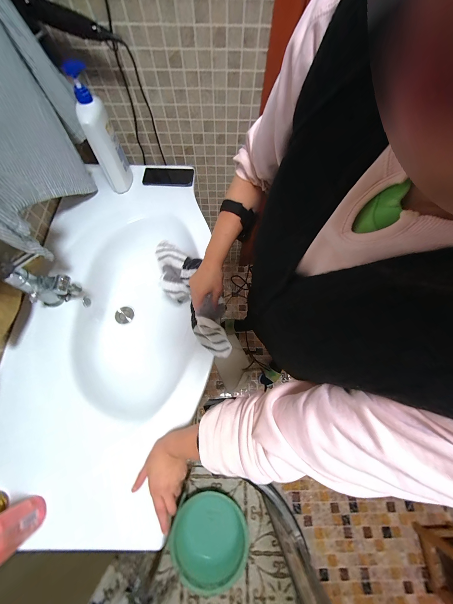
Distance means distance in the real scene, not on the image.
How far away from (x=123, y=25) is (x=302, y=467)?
987 millimetres

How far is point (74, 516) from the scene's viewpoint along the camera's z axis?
0.428 metres

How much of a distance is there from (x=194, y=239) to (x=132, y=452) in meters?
0.661

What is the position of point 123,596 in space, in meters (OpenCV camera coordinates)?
(-0.177, 0.508, 0.366)

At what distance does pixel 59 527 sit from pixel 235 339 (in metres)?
1.121

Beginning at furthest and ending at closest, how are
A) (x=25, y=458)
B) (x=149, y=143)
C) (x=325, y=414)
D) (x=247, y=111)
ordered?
(x=149, y=143), (x=247, y=111), (x=25, y=458), (x=325, y=414)

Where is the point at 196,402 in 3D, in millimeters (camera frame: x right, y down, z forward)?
(-69, 229, 481)

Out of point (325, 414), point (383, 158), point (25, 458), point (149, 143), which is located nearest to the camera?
point (383, 158)

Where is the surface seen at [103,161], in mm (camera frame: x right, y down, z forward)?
(-363, -415, 626)

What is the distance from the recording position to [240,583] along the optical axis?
1072 millimetres

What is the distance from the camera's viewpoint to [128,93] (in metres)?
0.682

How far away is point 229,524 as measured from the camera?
1176 mm

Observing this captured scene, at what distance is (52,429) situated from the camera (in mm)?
502

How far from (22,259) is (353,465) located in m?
0.643

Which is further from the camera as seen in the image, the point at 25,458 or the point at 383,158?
the point at 25,458

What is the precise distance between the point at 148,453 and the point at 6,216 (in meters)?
0.535

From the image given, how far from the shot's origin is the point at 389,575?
115.3 centimetres

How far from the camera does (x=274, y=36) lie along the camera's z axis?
565 millimetres

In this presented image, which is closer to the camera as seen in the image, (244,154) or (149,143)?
(244,154)

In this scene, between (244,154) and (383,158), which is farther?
(244,154)

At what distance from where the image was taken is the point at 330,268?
210 mm

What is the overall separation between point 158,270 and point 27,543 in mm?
694

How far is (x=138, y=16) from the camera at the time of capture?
0.536 meters
